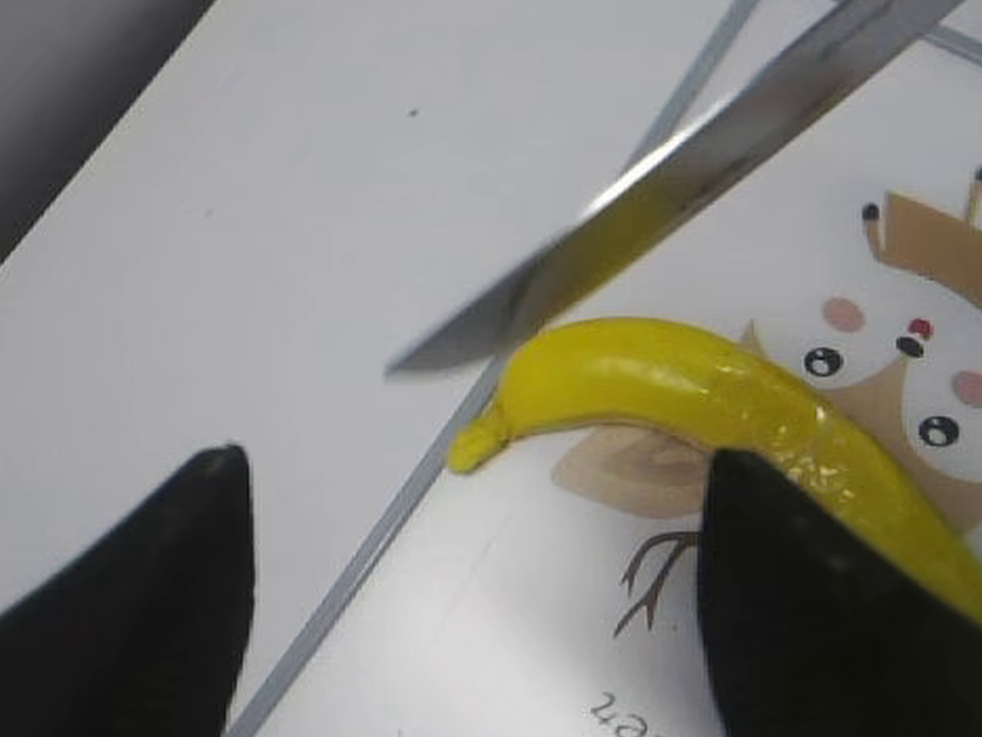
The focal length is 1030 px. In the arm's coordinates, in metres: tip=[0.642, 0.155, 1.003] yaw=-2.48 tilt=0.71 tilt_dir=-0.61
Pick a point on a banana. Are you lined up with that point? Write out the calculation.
Banana: at (660, 373)
Going straight down, the gripper lands at: (632, 571)
Offset right in the picture ≈ 0.014 m
Offset up in the picture ≈ 0.057 m
Picture right, in the arm's axes = (cos(yaw), sin(yaw)) = (cos(-2.48), sin(-2.48)) = (-0.789, -0.614)
Picture up, in the arm's axes = (-sin(yaw), cos(yaw)) = (0.614, -0.789)
Move = offset right × picture right + offset up × picture up = 0.014 × (-0.789, -0.614) + 0.057 × (0.614, -0.789) = (0.024, -0.054) m
Target = tip + move = (0.642, 0.155) + (0.024, -0.054) = (0.666, 0.101) m
Length of the move = √(0.024² + (-0.054)²) = 0.059 m
Lined up (within 0.02 m)? 0.059 ≥ 0.02, so no
